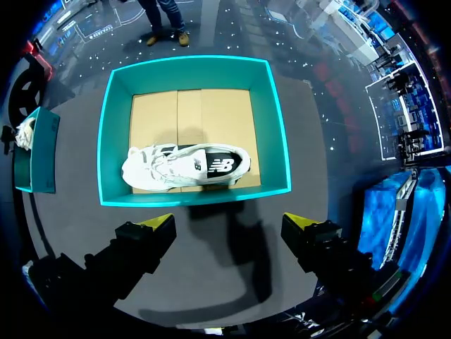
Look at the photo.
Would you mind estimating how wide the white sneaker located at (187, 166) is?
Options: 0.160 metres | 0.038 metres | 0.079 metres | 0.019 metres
0.079 metres
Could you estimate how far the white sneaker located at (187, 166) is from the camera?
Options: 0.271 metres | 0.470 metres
0.271 metres
